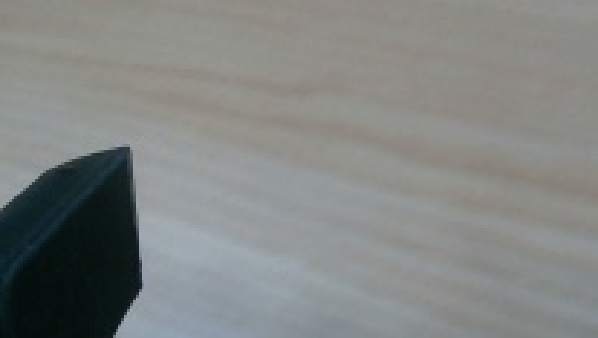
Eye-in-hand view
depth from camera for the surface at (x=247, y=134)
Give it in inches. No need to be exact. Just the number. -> 7
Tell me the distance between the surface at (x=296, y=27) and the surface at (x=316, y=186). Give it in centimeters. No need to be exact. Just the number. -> 7
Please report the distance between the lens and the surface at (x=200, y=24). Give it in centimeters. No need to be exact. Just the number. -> 22
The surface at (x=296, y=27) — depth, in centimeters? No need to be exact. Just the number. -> 22
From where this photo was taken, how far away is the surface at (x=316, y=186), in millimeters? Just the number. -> 164
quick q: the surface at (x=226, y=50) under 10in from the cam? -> yes
